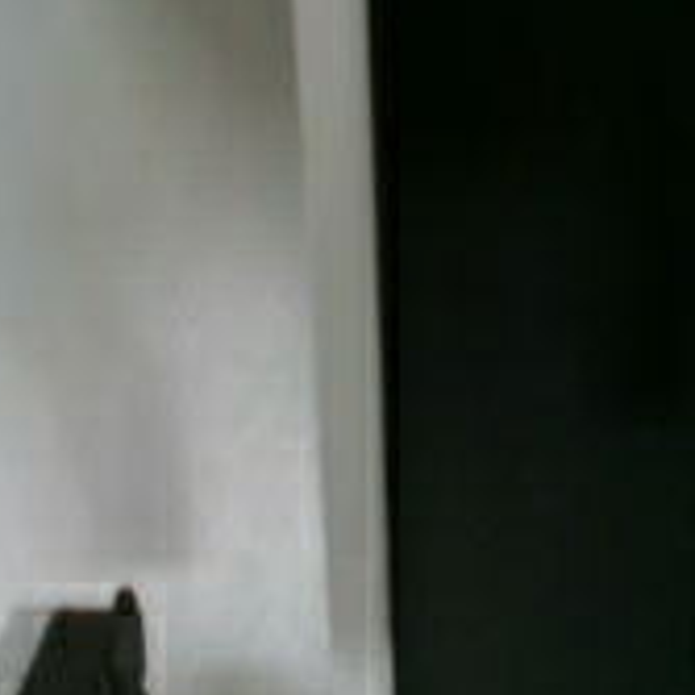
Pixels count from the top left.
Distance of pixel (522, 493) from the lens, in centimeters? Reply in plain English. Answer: Looking through the camera, pixel (522, 493) is about 10.4 cm away.
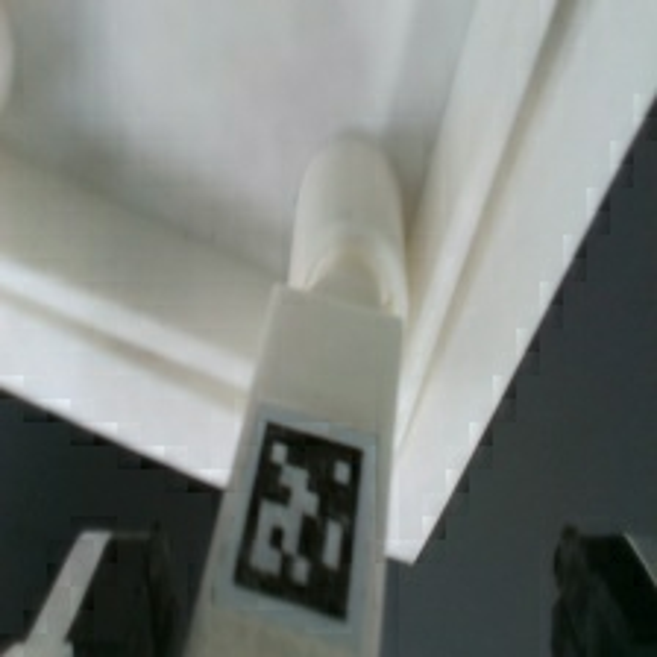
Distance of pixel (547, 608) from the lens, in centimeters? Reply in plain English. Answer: Looking through the camera, pixel (547, 608) is about 22.1 cm away.
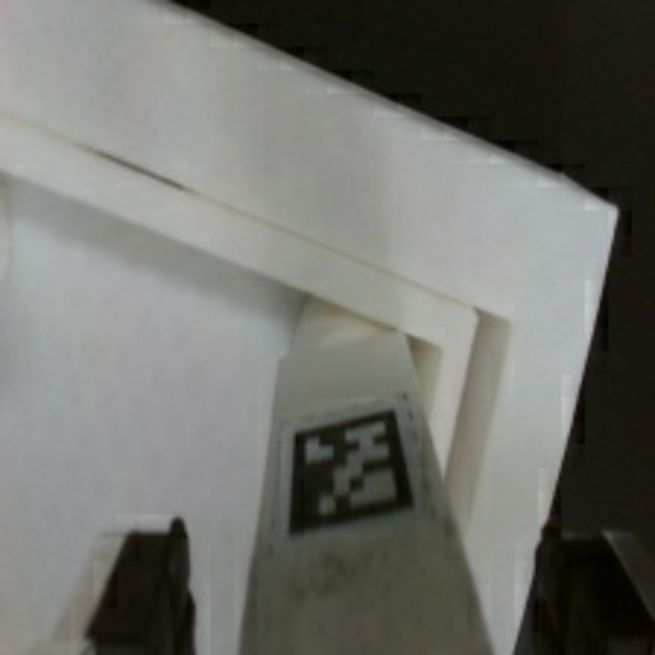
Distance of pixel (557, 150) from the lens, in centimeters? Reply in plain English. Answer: Looking through the camera, pixel (557, 150) is about 13.1 cm away.
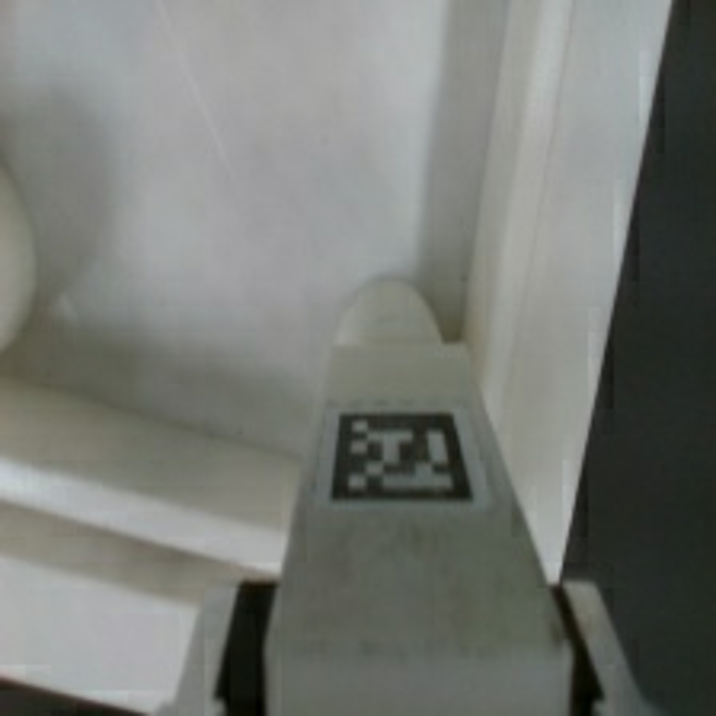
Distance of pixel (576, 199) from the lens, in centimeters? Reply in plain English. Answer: Looking through the camera, pixel (576, 199) is about 11.2 cm away.
